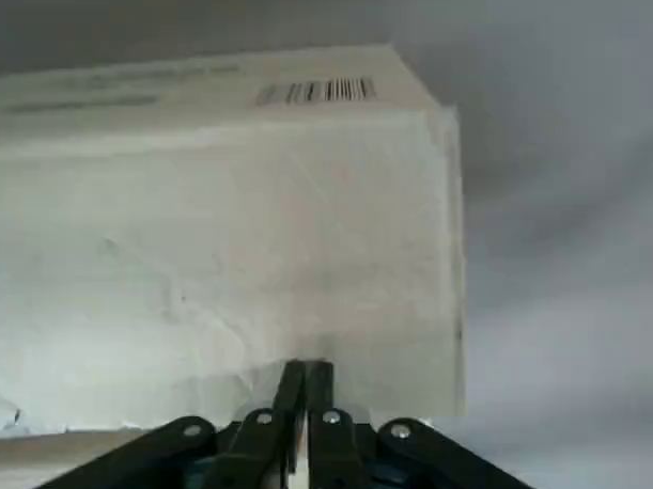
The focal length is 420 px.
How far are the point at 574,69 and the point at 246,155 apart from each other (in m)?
0.297

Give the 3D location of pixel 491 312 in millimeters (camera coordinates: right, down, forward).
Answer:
(179, 74, 446)

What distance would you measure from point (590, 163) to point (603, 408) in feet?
1.183

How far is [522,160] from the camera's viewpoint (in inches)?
14.08

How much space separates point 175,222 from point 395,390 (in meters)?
0.109

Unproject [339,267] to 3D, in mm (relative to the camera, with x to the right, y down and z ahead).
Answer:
(5, 9, 159)

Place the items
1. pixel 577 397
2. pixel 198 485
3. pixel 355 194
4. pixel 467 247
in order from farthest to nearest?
1. pixel 577 397
2. pixel 467 247
3. pixel 355 194
4. pixel 198 485

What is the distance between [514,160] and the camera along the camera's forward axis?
35.8 centimetres

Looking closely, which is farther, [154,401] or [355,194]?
[154,401]

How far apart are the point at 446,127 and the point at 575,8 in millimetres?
240

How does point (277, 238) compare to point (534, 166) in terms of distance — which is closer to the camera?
point (277, 238)

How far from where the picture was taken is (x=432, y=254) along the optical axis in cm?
16.1

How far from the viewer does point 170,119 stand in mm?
160

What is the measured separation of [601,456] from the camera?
1.928 feet

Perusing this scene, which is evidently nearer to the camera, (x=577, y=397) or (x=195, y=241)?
(x=195, y=241)

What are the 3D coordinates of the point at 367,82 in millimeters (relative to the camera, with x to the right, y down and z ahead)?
(20, -78, 200)

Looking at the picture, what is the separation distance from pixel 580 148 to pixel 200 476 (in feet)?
1.268

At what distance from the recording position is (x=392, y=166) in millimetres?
149

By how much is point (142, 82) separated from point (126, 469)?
0.247m

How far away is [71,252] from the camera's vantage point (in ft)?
0.534

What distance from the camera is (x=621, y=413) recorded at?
0.537 meters

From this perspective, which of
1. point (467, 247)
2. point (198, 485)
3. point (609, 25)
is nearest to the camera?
point (198, 485)

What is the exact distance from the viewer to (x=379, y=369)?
0.166 m
